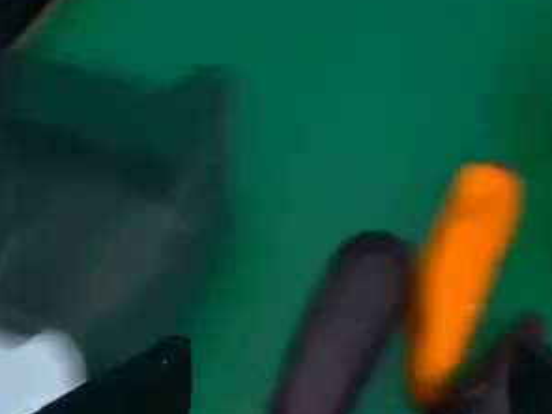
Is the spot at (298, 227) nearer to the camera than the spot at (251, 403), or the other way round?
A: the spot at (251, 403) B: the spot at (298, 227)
A
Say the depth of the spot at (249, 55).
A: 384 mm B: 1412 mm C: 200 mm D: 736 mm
A
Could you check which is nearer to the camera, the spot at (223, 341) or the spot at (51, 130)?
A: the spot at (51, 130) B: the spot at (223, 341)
B
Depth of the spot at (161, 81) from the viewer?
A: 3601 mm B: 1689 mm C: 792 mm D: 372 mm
D
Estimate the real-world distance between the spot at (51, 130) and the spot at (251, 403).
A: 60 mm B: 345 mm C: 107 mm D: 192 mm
D
